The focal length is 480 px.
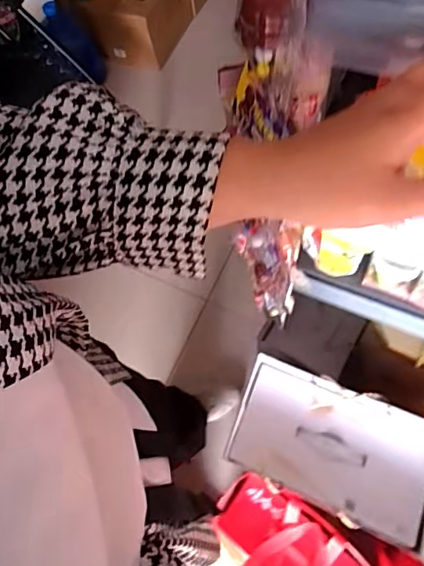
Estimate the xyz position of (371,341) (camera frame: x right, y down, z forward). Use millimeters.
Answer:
(302, 102, 994)

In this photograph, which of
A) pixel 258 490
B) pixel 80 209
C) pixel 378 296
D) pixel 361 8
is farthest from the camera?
pixel 258 490

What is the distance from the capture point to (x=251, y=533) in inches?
42.72

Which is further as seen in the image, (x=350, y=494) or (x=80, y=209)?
(x=350, y=494)

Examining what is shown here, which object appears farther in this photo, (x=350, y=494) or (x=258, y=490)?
(x=258, y=490)

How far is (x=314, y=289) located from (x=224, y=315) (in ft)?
2.269

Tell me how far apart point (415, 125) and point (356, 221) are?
0.058 m

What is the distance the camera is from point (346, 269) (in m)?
0.733

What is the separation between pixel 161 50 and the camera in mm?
1916

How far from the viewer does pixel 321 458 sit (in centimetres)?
82.3

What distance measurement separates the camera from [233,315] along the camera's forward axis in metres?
1.411

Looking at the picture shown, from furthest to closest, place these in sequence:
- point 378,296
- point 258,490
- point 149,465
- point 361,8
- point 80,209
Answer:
point 258,490
point 378,296
point 149,465
point 361,8
point 80,209

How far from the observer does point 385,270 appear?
69.6 centimetres

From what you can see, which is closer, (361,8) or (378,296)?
(361,8)

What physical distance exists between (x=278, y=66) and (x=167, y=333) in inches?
48.32

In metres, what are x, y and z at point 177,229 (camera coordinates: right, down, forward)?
(-0.024, -0.036, 0.297)

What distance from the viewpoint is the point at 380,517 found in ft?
2.615

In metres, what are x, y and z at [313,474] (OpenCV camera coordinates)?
(0.150, 0.291, 0.813)

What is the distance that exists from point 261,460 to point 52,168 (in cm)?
69.5

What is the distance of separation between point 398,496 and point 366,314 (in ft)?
0.926

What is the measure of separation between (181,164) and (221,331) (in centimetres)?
116.3

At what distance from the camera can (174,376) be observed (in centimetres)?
144.2

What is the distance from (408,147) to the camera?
258 millimetres
